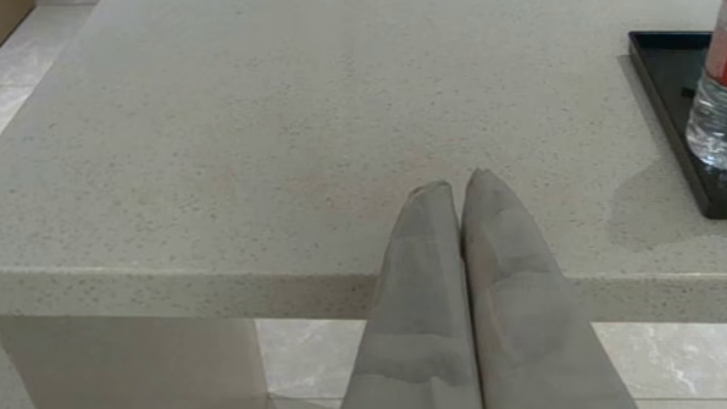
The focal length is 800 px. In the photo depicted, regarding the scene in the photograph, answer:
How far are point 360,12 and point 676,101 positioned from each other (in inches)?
12.23

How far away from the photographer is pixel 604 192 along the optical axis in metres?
0.533

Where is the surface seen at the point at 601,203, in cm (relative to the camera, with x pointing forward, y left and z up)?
(52.3, -15.8, 0.0)

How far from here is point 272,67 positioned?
0.686m

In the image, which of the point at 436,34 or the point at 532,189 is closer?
the point at 532,189

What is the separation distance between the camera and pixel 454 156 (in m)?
0.573

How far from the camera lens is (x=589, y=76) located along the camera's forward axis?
0.664 meters

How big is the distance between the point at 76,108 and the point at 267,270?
0.840ft

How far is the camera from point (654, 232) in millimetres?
497

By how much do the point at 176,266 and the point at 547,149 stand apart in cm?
27.4

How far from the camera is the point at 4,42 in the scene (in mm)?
2798

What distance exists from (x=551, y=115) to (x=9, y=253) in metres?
0.394

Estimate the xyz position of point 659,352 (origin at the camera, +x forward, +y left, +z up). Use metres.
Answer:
(1.519, -0.578, -0.288)

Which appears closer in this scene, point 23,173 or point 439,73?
point 23,173

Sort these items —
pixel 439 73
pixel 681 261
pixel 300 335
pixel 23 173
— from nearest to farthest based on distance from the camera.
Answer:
pixel 681 261 → pixel 23 173 → pixel 439 73 → pixel 300 335

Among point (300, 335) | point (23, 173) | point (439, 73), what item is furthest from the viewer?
point (300, 335)

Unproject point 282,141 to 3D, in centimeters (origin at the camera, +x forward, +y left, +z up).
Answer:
(59.1, 5.8, 4.5)

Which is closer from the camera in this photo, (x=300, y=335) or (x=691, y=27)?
(x=691, y=27)

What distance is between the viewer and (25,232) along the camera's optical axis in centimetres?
50.6

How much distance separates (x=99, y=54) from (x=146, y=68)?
0.054 m

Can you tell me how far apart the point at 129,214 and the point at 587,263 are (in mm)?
291

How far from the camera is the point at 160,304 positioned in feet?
1.602

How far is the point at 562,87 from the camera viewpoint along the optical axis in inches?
25.58
